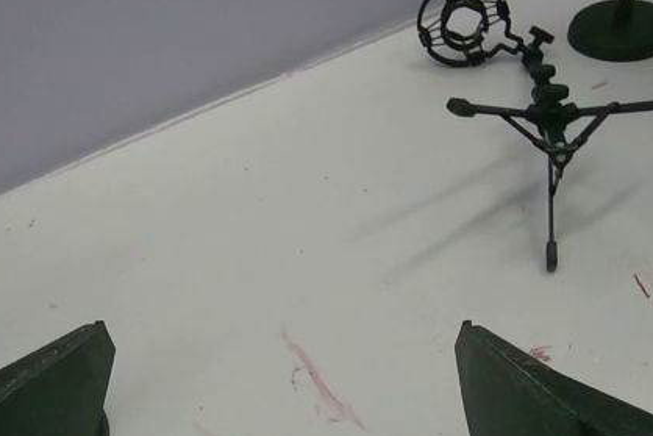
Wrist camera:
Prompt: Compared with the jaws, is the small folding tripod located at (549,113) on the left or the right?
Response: For alignment with the small folding tripod located at (549,113), the direction of travel is right.

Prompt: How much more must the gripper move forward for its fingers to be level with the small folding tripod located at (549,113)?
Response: The forward distance from the fingertips along the gripper's axis to the small folding tripod located at (549,113) is 327 millimetres.

